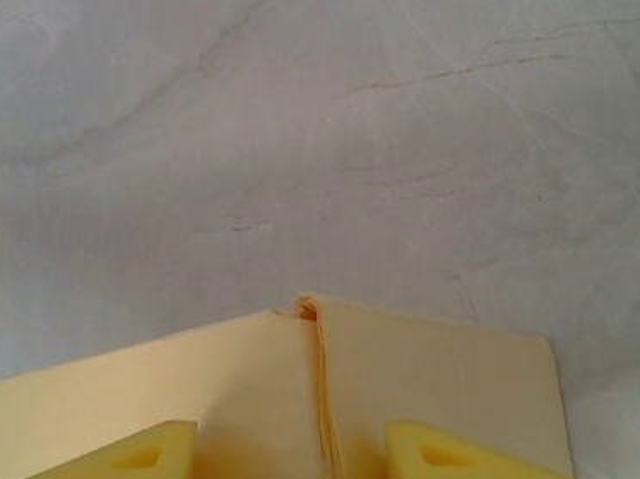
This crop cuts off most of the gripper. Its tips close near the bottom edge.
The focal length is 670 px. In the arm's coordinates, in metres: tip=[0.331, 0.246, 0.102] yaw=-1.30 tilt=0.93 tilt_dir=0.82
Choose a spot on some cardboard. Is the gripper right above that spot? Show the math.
Cardboard: at (291, 399)
Spot straight below the gripper: (292, 459)
Gap right in the image ≈ 0.004 m
Gap up in the image ≈ 0.008 m
Image right, in the arm's axes = (cos(yaw), sin(yaw)) = (cos(-1.30), sin(-1.30)) = (0.267, -0.964)
Image up, in the arm's axes = (-sin(yaw), cos(yaw)) = (0.964, 0.267)
Move = gap right × image right + gap up × image up = 0.004 × (0.267, -0.964) + 0.008 × (0.964, 0.267) = (0.009, -0.002) m
New position = tip + move = (0.331, 0.246) + (0.009, -0.002) = (0.340, 0.244) m
Distance to move = √(0.009² + (-0.002)²) = 0.009 m
Lined up (within 0.02 m)? 0.009 < 0.02, so yes
